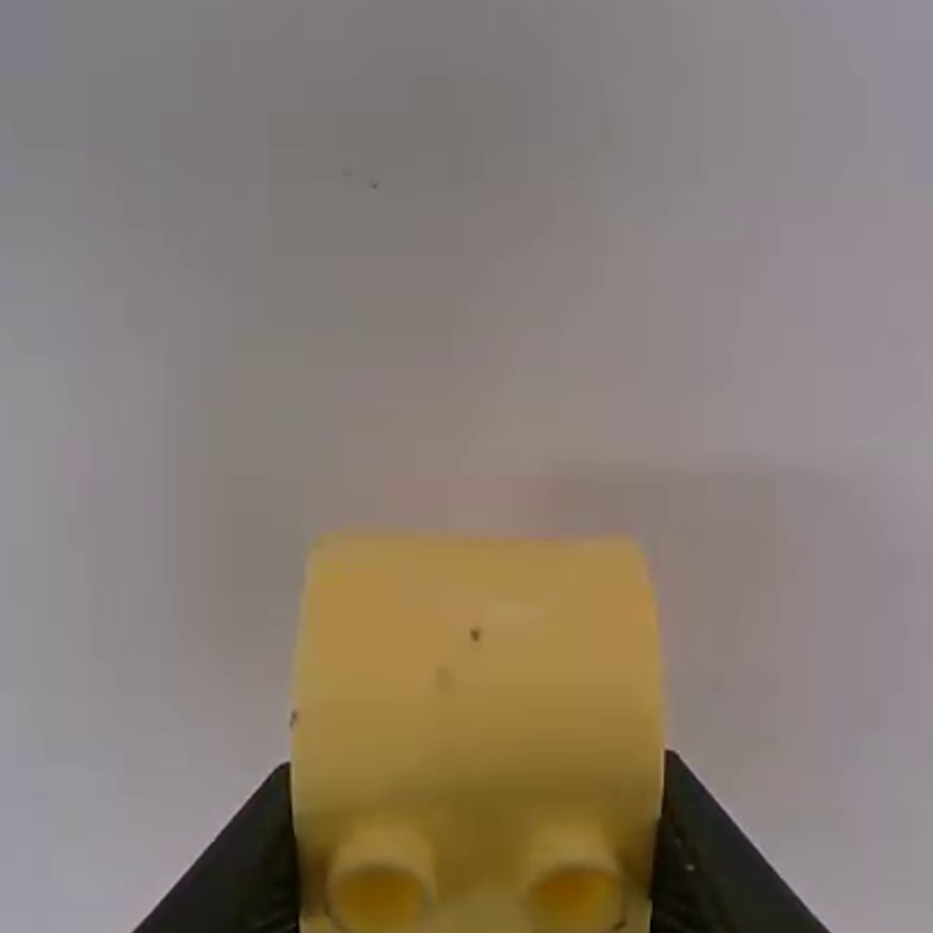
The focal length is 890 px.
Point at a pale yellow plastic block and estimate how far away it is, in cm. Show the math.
Pixel: (480, 737)
Edge pixels: (293, 780), (660, 780)
Span in the image = 660 − 293 = 367 px
Real span ≈ 3.2 cm
Depth = focal length × real span / span in the image = 890 × 3.2 / 367 = 7.8 cm
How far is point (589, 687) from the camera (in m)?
0.080
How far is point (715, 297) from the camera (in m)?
0.108
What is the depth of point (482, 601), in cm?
8.3
